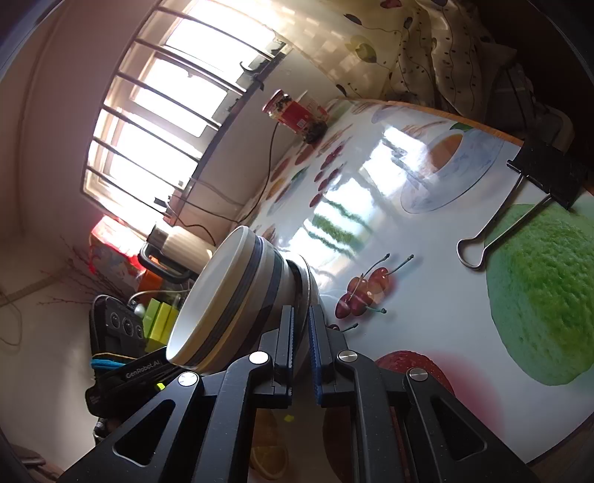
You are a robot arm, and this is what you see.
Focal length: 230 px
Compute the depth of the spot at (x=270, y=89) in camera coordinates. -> ~21.7 in
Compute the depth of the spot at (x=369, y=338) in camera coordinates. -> ~4.9 in
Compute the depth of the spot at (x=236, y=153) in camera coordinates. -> ~26.7 in
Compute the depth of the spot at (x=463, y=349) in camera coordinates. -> ~2.9 in
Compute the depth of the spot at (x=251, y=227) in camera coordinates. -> ~20.5 in
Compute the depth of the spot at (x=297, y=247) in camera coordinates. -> ~10.6 in
